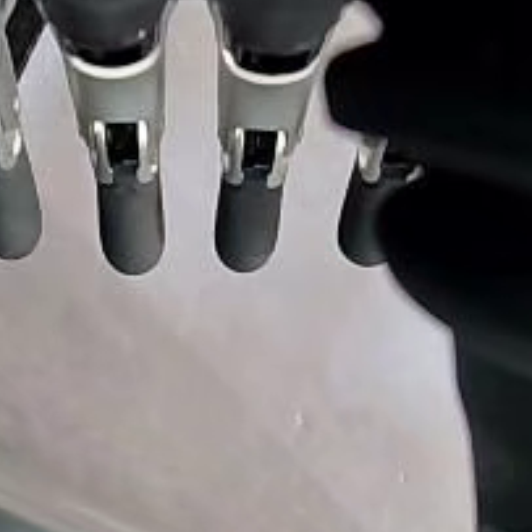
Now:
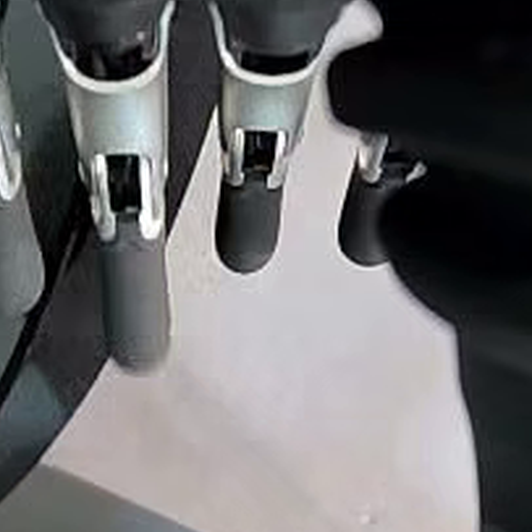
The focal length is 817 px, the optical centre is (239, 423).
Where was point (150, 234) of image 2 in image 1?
moved
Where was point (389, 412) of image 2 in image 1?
[322, 321]
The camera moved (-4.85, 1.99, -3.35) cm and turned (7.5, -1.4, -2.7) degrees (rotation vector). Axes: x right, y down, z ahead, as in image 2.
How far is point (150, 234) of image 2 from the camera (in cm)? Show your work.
In image 1: it moved, so can't triangulate
Depth ~ 15.6 cm
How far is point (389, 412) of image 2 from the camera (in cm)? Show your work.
In image 1: (322, 321)
Lens distortion: small
With the camera's turn undone = (322, 321) rotated by (-7.5, 1.4, 2.7) degrees = (344, 433)
Parallax in x = 344 - 389 = -45 px
Pixels from centre = 344 - 239 = 105 px
Depth = (focal length * move right - pixels from centre * move ahead) / parallax = (817 * (-4.85) - 105 * (-3.35)) / (-45) = (-3962.45 - (-351.75)) / (-45) = -3610.7 / (-45) = 80.2 cm
